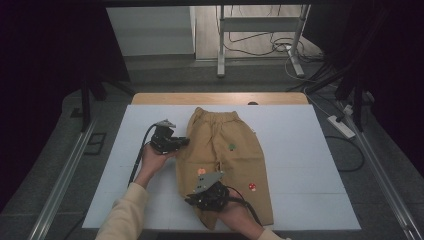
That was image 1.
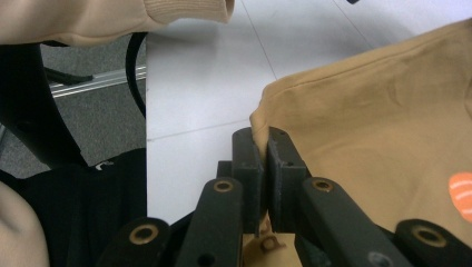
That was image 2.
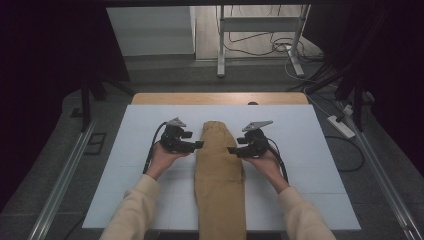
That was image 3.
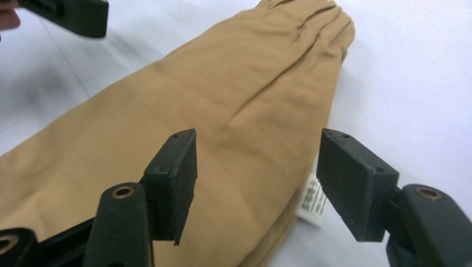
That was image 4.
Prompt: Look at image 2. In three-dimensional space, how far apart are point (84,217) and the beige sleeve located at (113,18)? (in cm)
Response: 18.9

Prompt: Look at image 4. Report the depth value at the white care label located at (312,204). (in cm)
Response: 14.0

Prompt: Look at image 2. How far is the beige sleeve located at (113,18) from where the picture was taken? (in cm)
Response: 18.9

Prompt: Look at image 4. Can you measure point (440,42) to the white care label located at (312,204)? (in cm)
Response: 16.7

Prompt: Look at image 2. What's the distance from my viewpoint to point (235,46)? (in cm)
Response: 22.8

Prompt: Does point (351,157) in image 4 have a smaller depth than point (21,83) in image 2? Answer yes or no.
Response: Yes

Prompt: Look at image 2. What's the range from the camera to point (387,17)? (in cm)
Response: 23.9

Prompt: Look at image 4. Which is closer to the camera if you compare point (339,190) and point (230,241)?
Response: point (339,190)

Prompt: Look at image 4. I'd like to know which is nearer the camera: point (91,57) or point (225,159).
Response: point (225,159)

